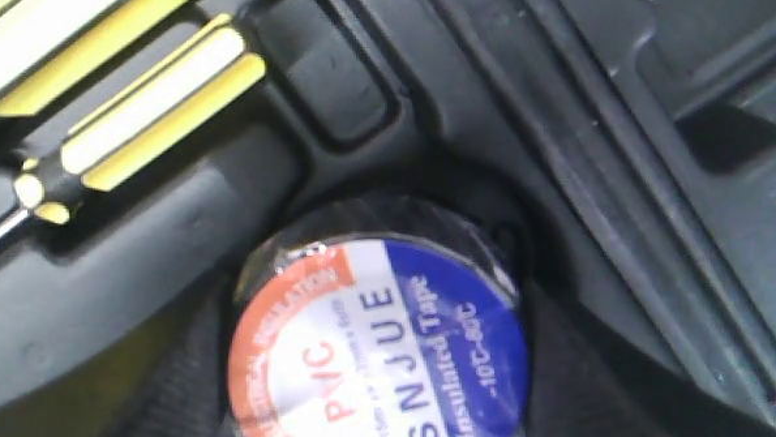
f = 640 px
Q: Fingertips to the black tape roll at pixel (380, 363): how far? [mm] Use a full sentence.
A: The separation between the fingertips and the black tape roll at pixel (380, 363) measures 15 mm.
